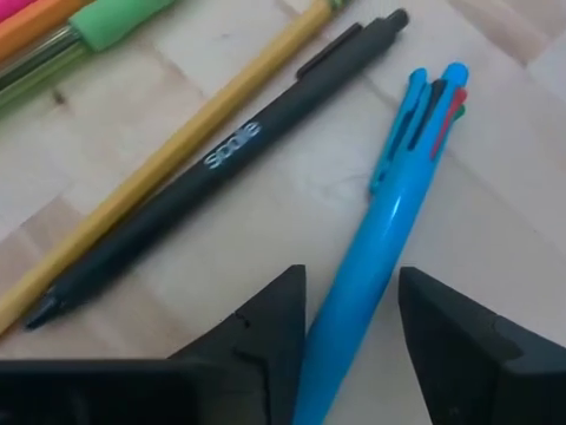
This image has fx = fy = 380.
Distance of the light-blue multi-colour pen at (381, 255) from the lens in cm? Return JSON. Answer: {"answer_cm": 9.9}
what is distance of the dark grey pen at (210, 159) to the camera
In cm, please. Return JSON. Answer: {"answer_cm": 10.9}
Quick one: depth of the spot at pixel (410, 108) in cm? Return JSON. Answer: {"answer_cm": 11.2}
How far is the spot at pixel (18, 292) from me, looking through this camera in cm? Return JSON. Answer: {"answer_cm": 10.6}
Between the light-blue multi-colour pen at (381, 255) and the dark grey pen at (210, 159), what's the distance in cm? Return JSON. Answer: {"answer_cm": 5.3}
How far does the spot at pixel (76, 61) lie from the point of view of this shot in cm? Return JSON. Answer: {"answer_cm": 12.2}
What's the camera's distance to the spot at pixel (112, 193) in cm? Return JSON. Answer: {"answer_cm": 11.0}
